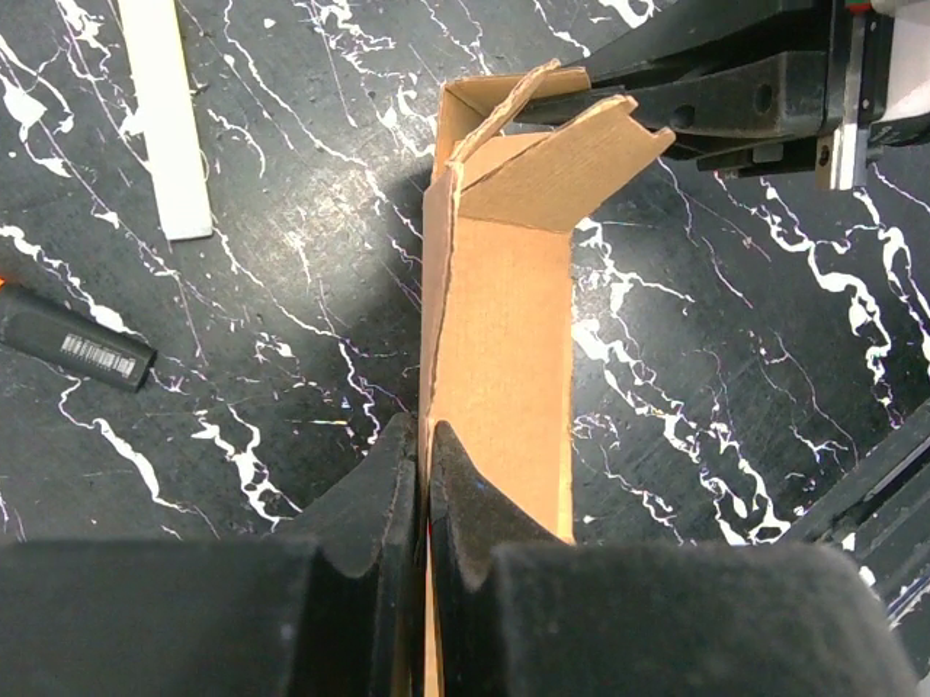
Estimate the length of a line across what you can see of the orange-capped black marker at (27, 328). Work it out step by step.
Actual size ~ 2.5 cm
Opposite edges: (19, 349), (40, 298)
Size in pixels = sqrt((40 - 19)**2 + (349 - 298)**2) = 55 px
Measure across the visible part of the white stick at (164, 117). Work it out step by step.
Actual size ~ 2.3 cm
Opposite edges: (141, 122), (192, 113)
Size in pixels = sqrt((192 - 141)**2 + (122 - 113)**2) = 52 px
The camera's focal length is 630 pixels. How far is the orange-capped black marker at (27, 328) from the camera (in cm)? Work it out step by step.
Depth = focal length * actual size / size in pixels = 630 * 2.5 / 55 = 28.6 cm
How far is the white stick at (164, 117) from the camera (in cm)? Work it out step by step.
Depth = focal length * actual size / size in pixels = 630 * 2.3 / 52 = 27.9 cm
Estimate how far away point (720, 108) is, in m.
0.197
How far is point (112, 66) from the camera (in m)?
0.297
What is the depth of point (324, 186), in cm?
32.1
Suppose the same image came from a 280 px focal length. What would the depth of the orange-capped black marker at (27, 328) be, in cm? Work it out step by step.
Depth = focal length * actual size / size in pixels = 280 * 2.5 / 55 = 12.7 cm
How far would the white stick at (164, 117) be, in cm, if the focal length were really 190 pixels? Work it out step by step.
Depth = focal length * actual size / size in pixels = 190 * 2.3 / 52 = 8.4 cm
